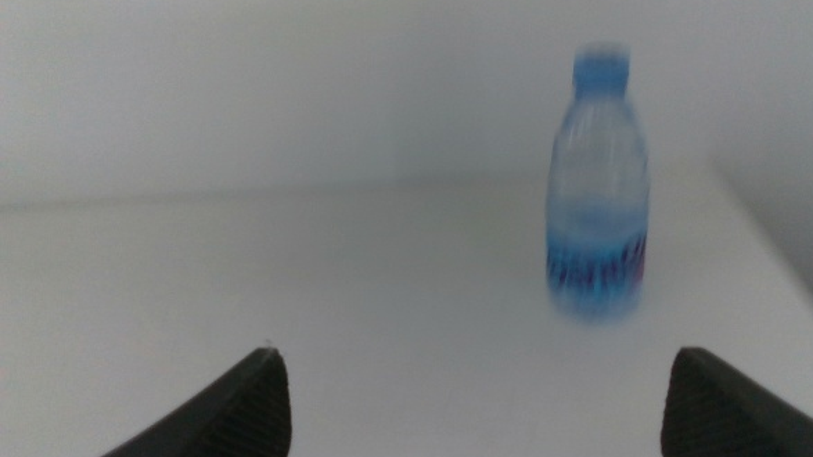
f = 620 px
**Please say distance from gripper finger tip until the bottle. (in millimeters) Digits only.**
281

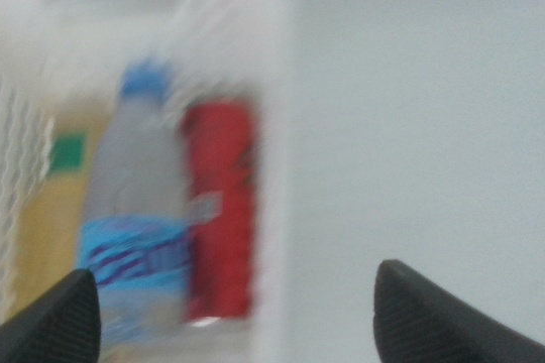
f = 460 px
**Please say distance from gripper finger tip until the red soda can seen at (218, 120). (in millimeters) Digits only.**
192

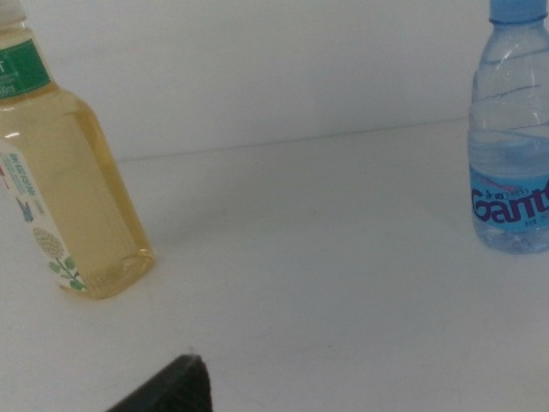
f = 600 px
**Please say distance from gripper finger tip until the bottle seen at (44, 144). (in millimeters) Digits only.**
333

